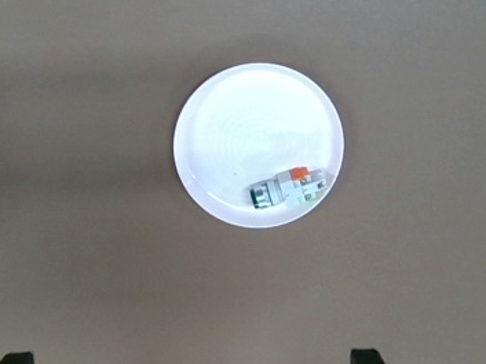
Query: Wider than 35 centimeters? I mean the plate at [240, 130]. Write 1 for yes and 0 for no.
Result: 0
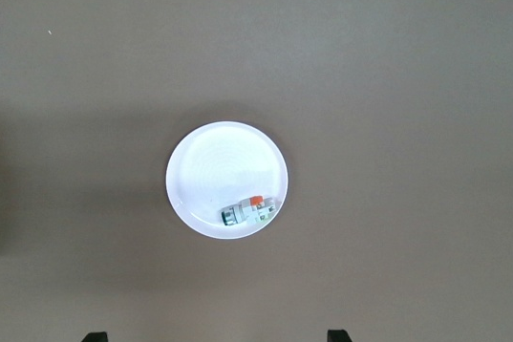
Query: Wider than 41 centimeters? I mean the pink plate at [212, 179]. Write 1 for yes and 0 for no.
Result: 0
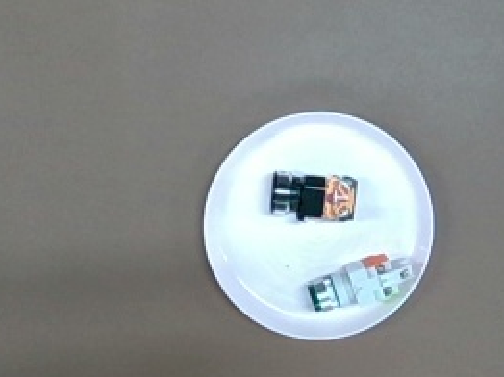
Query: Wider than 8 centimeters? I mean the white plate at [272, 274]. Write 1 for yes and 0 for no.
Result: 1
